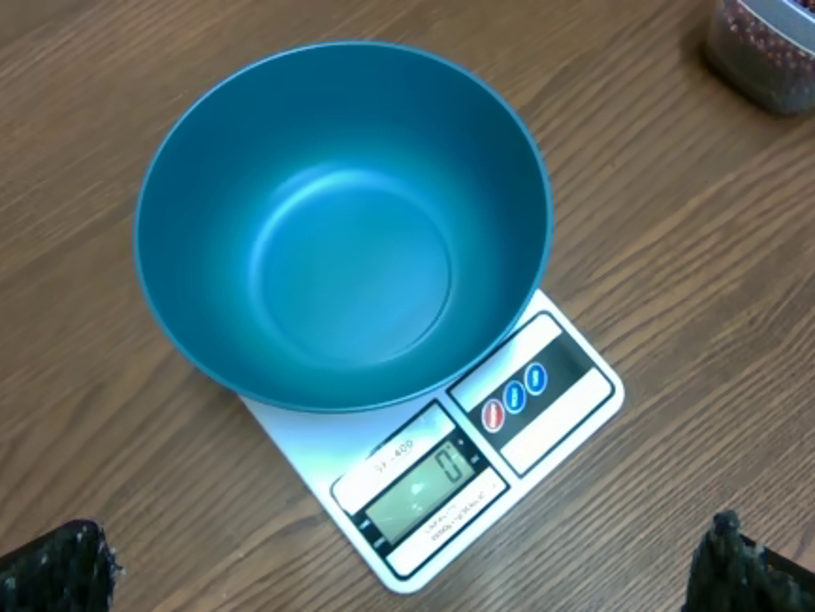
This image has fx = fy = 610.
- How far to the side of the end effector does the white scale at [529, 403] lie?
- right 2.3 inches
- Which side would I find the blue bowl at [341, 226] on relative to my fingers, left or right?
- left
- How far must the end effector move forward until its tips are level with the white scale at [529, 403]?
- 7.3 inches
